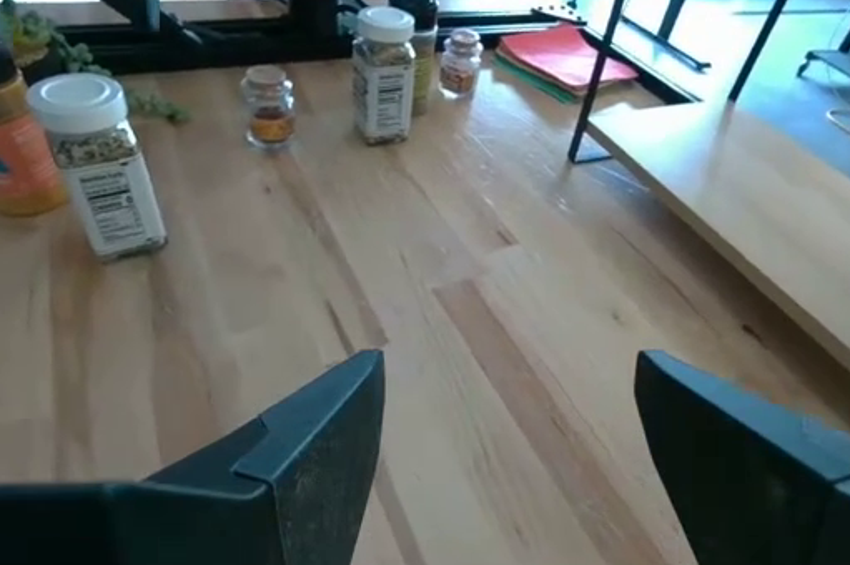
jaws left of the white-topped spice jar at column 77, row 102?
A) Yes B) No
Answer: B) No
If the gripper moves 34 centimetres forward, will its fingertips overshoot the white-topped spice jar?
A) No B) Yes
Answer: B) Yes
